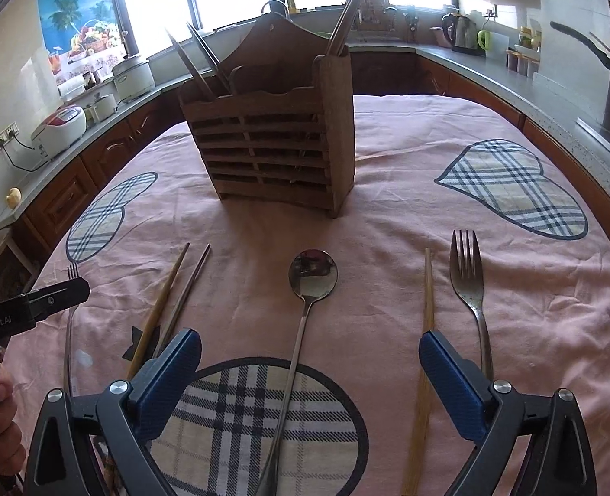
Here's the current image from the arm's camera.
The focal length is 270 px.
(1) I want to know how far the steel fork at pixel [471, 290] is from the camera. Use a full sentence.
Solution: The scene depth at the steel fork at pixel [471, 290] is 0.162 meters.
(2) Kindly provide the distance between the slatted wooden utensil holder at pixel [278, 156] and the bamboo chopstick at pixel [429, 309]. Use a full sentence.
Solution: The real-world distance between the slatted wooden utensil holder at pixel [278, 156] and the bamboo chopstick at pixel [429, 309] is approximately 0.165 meters.
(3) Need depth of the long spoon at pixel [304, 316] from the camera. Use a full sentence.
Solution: The long spoon at pixel [304, 316] has a depth from the camera of 0.175 meters.
